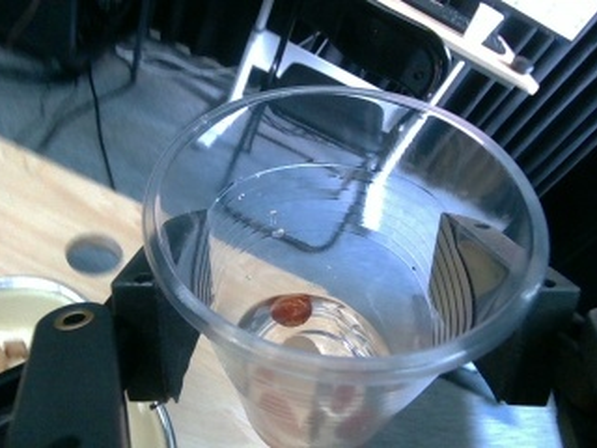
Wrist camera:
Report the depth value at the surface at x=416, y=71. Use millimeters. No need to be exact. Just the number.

1053

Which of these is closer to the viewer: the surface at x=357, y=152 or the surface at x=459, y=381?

surface at x=357, y=152

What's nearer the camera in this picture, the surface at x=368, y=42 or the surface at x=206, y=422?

surface at x=206, y=422

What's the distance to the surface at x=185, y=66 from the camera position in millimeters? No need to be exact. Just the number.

1990

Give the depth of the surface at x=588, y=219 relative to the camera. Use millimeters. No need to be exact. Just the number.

1118

